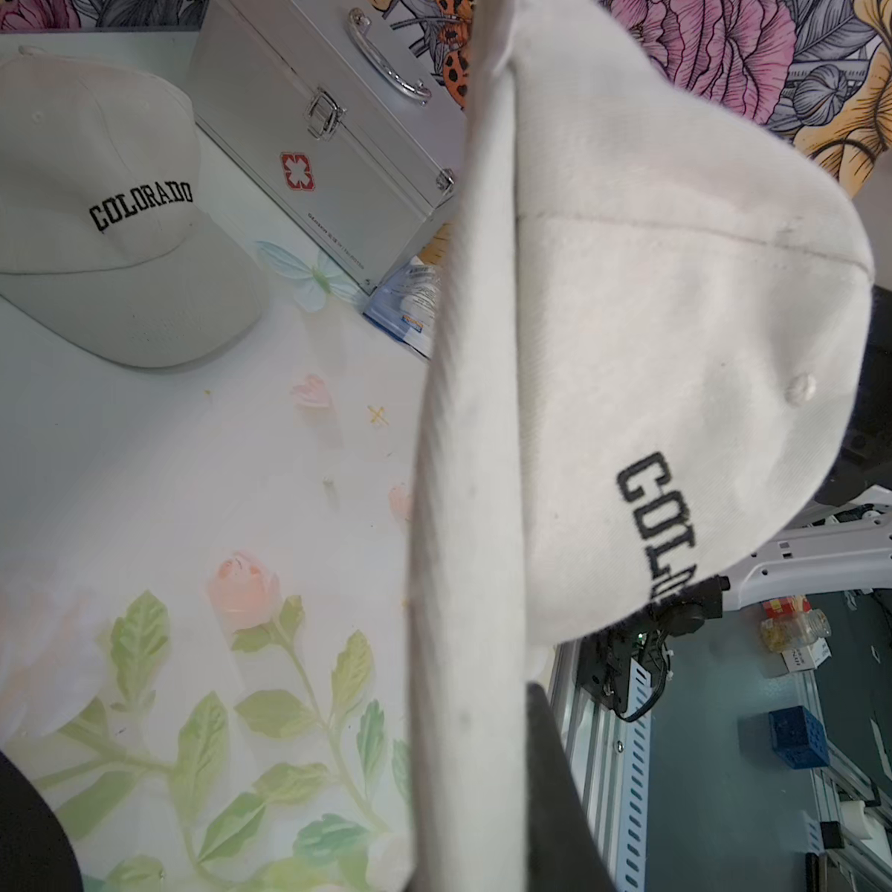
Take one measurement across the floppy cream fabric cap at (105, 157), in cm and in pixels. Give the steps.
Real size ≈ 19.2 cm
Endpoints: (28, 313), (147, 74)
Apparent size = √((147 - 28)² + (313 - 74)²) = 267 px
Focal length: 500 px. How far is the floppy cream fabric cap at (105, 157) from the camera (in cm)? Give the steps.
Depth = focal length · real size / apparent size = 500 · 19.2 / 267 = 36.0 cm
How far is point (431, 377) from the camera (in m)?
0.08
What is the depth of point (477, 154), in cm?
8.6
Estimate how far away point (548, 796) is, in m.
0.07
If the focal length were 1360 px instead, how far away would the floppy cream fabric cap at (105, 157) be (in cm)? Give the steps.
Depth = focal length · real size / apparent size = 1360 · 19.2 / 267 = 97.8 cm
